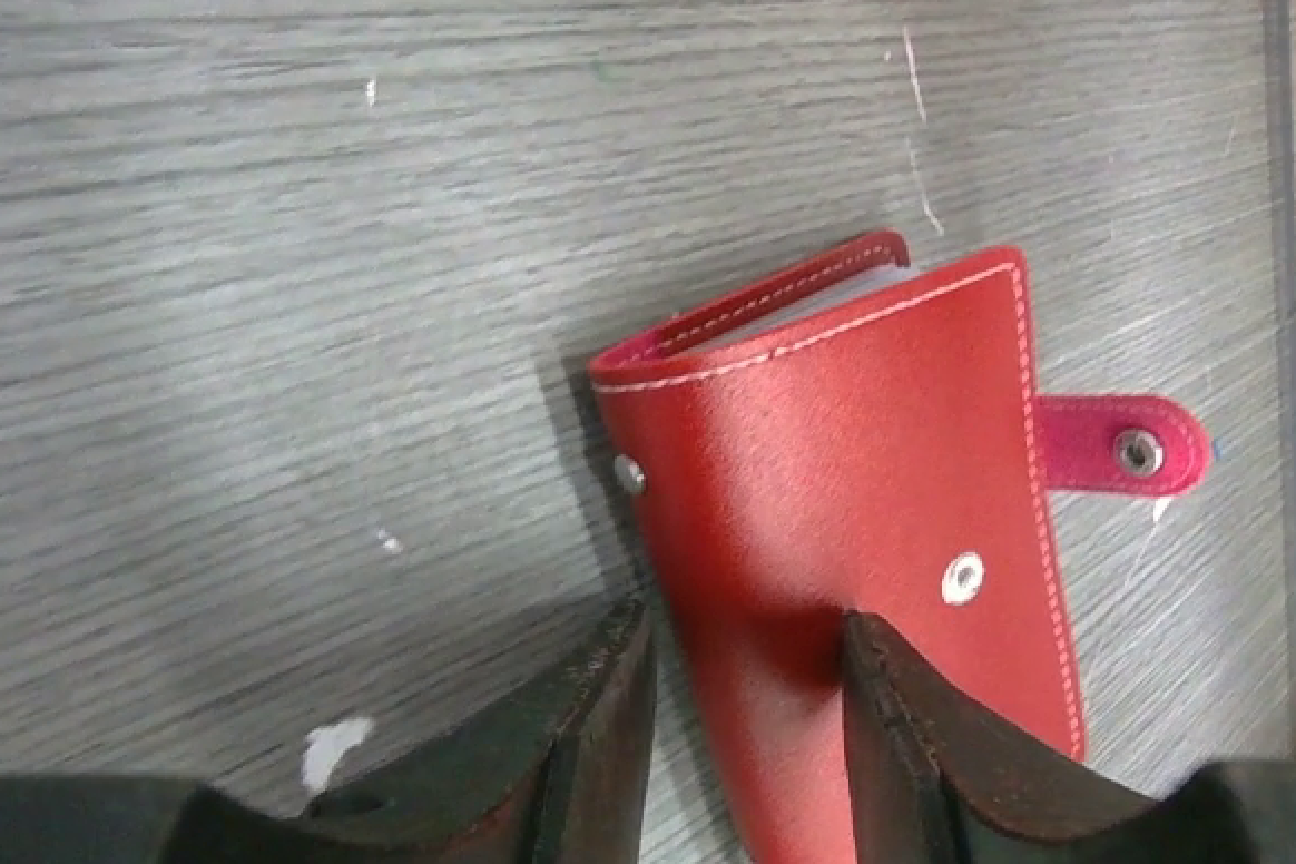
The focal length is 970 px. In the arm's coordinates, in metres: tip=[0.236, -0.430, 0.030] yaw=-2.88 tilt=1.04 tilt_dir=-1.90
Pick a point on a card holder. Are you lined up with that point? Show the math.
Card holder: at (847, 446)
Where the gripper would land, going straight down: (743, 633)
Gap right in the image ~ 0.009 m
Gap up in the image ~ 0.029 m
Image right, in the arm's axes = (cos(yaw), sin(yaw)) = (cos(-2.88), sin(-2.88)) = (-0.966, -0.259)
Image up, in the arm's axes = (-sin(yaw), cos(yaw)) = (0.259, -0.966)
Move = gap right * image right + gap up * image up = 0.009 * (-0.966, -0.259) + 0.029 * (0.259, -0.966) = (-0.001, -0.030) m
New position = tip + move = (0.236, -0.430) + (-0.001, -0.030) = (0.235, -0.460) m
Distance to move = sqrt((-0.001)**2 + (-0.030)**2) = 0.030 m
Lined up (within 0.02 m)? 0.030 >= 0.02, so no
